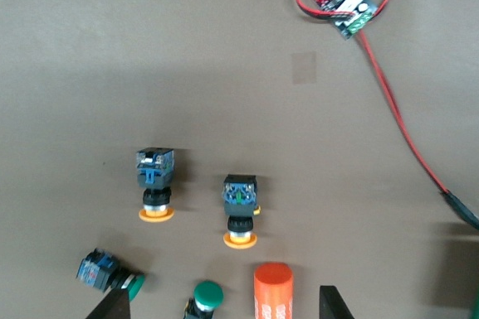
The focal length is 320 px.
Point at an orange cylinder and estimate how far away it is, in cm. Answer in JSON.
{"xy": [274, 277], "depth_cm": 37.9}
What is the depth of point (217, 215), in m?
0.390
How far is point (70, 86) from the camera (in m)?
0.354
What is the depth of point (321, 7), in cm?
29.5
